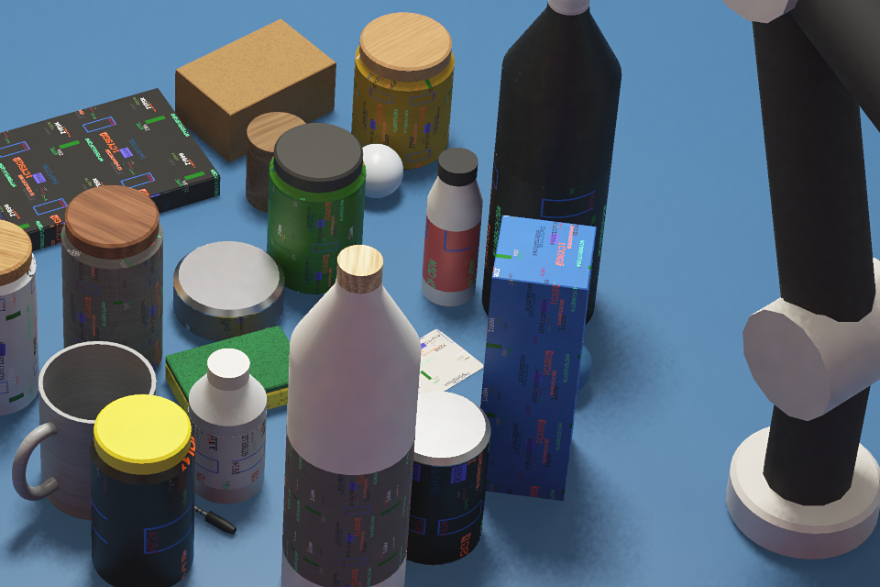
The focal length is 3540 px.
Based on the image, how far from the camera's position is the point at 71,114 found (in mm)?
2852

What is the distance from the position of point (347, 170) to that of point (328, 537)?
0.351m

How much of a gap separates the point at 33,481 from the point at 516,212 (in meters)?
0.409

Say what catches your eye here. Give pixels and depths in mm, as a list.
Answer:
- ball (381,171): 2799 mm
- jar (404,87): 2792 mm

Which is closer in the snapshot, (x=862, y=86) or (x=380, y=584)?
(x=862, y=86)

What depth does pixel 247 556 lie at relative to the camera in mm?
2539

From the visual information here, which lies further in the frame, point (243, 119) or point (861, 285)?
point (243, 119)

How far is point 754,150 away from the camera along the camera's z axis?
289.8cm

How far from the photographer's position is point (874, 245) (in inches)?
111.08

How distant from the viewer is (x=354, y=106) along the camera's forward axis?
9.324 ft

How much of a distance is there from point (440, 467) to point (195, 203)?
440 millimetres

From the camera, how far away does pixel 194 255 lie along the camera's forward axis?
271.6 cm

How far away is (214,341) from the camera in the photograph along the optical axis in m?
2.693

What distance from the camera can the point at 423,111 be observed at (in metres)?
2.811

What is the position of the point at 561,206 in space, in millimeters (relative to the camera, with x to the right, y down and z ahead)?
(90, -64, 2627)

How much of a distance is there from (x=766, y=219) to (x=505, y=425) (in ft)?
1.279

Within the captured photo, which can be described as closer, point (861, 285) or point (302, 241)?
point (861, 285)

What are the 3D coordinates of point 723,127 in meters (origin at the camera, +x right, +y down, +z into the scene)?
(0.234, -0.137, 2.918)
